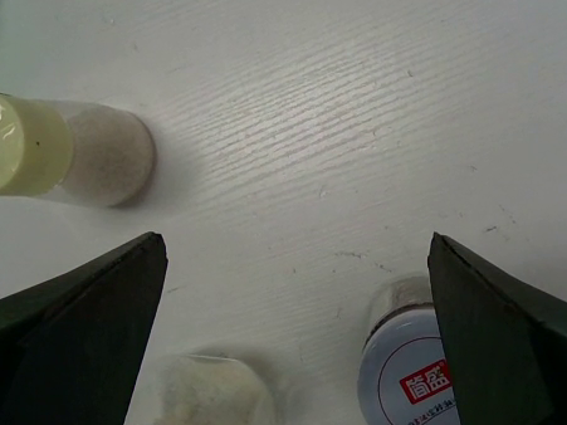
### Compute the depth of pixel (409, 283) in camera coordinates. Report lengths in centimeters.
29cm.

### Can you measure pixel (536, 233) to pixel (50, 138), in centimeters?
26cm.

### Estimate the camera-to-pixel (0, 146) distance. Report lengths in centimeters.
22cm.

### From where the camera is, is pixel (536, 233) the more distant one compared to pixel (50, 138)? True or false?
True.

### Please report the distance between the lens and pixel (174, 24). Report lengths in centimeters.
31cm.

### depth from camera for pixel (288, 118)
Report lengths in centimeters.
30cm.

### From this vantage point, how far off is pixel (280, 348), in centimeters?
31cm.

